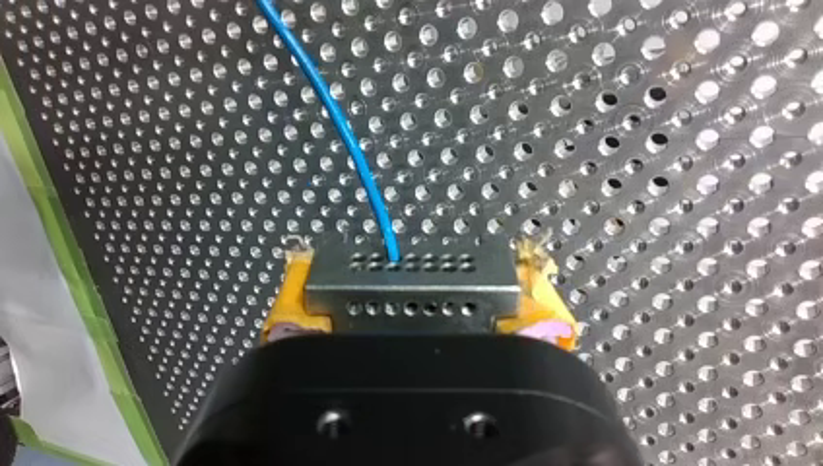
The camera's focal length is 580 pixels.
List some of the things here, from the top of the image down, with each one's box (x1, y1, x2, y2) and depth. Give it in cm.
- green tape: [0, 58, 169, 466], 48.4 cm
- white sheet: [0, 134, 146, 466], 67.5 cm

